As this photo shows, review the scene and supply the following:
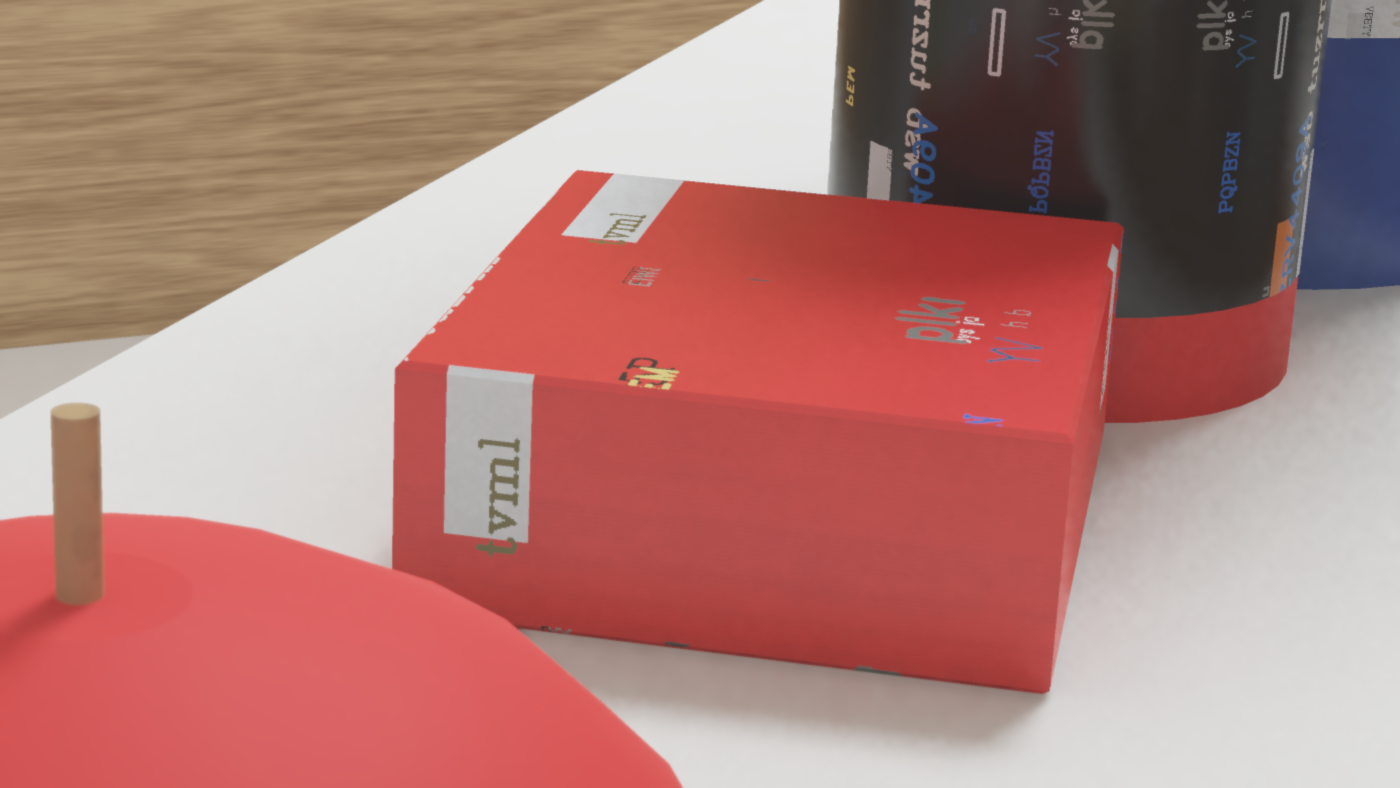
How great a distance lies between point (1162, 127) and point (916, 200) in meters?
0.035

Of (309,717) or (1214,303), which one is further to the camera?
(1214,303)

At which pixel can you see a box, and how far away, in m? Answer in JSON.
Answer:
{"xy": [767, 427], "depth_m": 0.321}

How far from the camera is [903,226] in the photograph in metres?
0.385

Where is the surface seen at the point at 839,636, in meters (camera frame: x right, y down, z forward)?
(0.015, 0.026, 0.328)

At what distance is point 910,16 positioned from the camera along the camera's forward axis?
401mm

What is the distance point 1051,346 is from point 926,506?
1.27 inches

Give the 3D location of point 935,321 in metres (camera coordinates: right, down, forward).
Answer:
(0.027, -0.008, 0.349)

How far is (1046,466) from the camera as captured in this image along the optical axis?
317 mm

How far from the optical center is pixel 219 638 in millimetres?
154

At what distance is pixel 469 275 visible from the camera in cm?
45.6

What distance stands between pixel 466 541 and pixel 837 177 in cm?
11.1

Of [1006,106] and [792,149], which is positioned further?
[792,149]

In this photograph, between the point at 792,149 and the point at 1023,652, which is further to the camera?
the point at 792,149

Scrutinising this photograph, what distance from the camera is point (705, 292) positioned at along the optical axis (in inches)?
13.99

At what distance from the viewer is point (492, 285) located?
354mm

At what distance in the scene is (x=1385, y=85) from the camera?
460mm

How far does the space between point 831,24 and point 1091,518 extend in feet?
0.894
